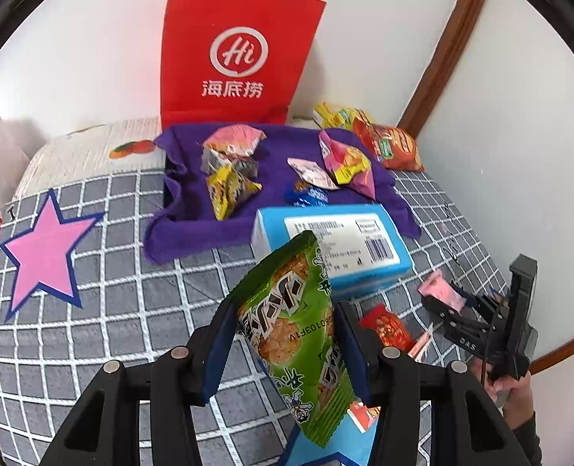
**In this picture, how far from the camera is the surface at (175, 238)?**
210 mm, roughly.

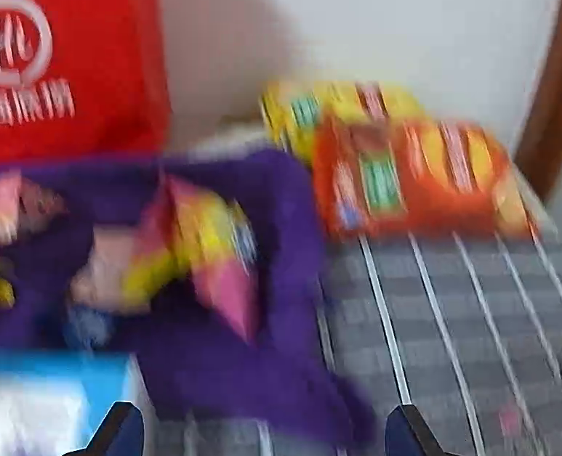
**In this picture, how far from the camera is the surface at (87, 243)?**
328 mm, roughly.

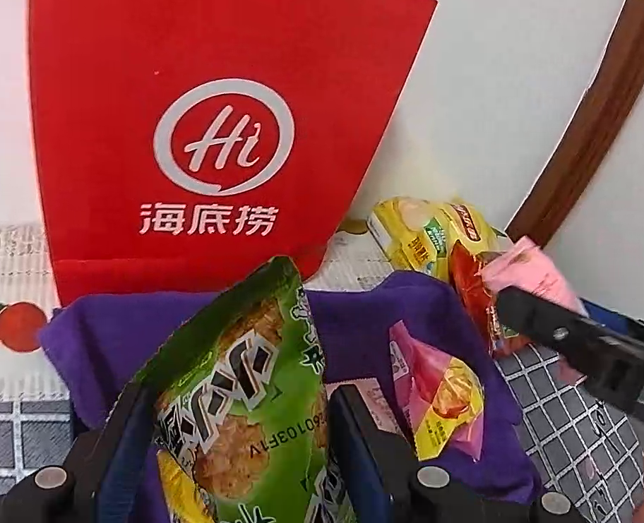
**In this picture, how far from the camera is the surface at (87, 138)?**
206 mm, roughly.

